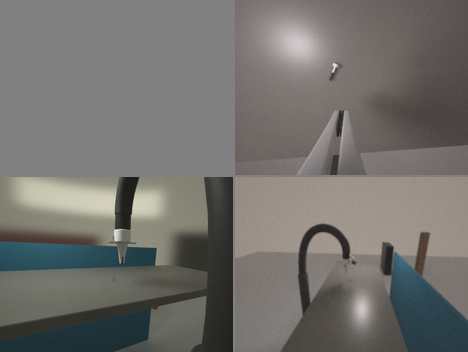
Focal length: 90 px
Q1. If I'm looking through this camera, how far away is the bolt at [333, 73]? Give it in millimetres. Use a full sentence.
A1. The camera sees the bolt at [333, 73] at a depth of 162 millimetres.

Q2. the depth at the spot at pixel [453, 91]? Give it in millimetres. Use a full sentence.
A2. From the viewpoint of this photo, the spot at pixel [453, 91] is 191 millimetres away.

Q3. Is the spot at pixel [274, 146] out past 100 millimetres from the camera? Return a boolean.
A3. true

Q4. Depth check: which is nearer the camera, the spot at pixel [383, 91] or the spot at pixel [359, 128]? Use a full sentence.
A4. Weighing the spot at pixel [383, 91] against the spot at pixel [359, 128] for camera distance, the nearer is the spot at pixel [383, 91].

Q5. does the spot at pixel [362, 140] sit further than 100 millimetres away from the lens
Return a boolean.
A5. true

Q6. Range to the spot at pixel [434, 125]? Give it in millimetres. Use a full sentence.
A6. In camera coordinates, the spot at pixel [434, 125] has a depth of 221 millimetres.

Q7. Based on this photo, what's the distance between the spot at pixel [453, 91] and the bolt at [333, 73]? Give it in millimetres. Use a full sentence.
A7. The distance from the spot at pixel [453, 91] to the bolt at [333, 73] is 252 millimetres.

Q8. how far apart the spot at pixel [434, 125] and the spot at pixel [383, 91]
Give it in millimetres. Use a full sentence.
A8. distance from the spot at pixel [434, 125] to the spot at pixel [383, 91] is roughly 164 millimetres

